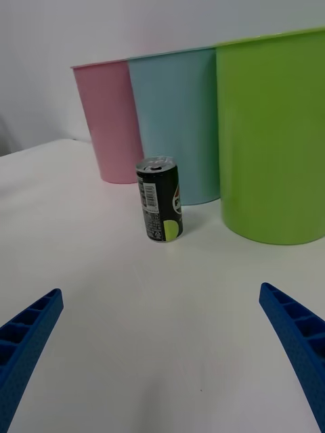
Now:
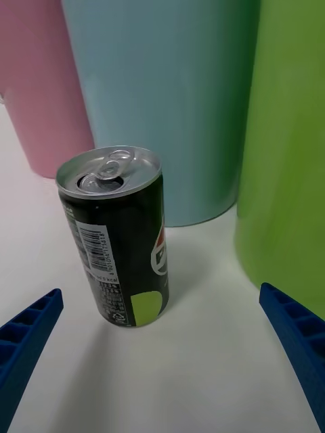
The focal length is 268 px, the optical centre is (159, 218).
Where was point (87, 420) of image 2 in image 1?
[144, 267]
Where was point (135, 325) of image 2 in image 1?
[165, 240]
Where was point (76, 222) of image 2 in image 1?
[143, 183]
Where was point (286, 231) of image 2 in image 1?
[234, 192]
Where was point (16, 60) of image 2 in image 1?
[103, 116]
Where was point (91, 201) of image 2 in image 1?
[150, 173]
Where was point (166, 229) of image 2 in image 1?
[183, 205]
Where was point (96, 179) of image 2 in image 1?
[151, 168]
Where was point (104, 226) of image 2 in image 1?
[154, 184]
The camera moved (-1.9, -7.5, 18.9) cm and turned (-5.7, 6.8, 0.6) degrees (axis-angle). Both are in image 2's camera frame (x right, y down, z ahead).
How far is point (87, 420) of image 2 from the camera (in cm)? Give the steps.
In image 1: (144, 267)
Lens distortion: too large to triangulate
Estimated depth: about 13.4 cm
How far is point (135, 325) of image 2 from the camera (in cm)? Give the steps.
In image 1: (165, 240)
Lens distortion: small
Without the rotation = (165, 240) rotated by (5.7, -6.8, -0.6) degrees = (133, 213)
Shift in y = 213 - 325 = -112 px
Pixels from centre = 213 - 218 = -5 px
Depth = (focal length * move down - pixels from centre * move ahead) / shift = (268 * (-7.5) - (-5) * 18.9) / (-112) = (-2010 - (-94.5)) / (-112) = -1915.5 / (-112) = 17.1 cm
